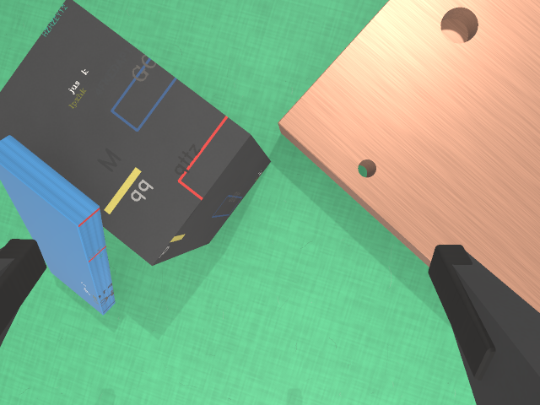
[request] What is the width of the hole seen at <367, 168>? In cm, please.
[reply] around 1 cm
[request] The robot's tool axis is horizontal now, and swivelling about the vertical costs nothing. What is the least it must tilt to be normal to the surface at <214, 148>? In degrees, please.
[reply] around 90°
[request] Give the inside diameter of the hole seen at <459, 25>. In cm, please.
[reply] around 2 cm
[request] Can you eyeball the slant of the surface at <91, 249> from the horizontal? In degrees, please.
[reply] around 90°
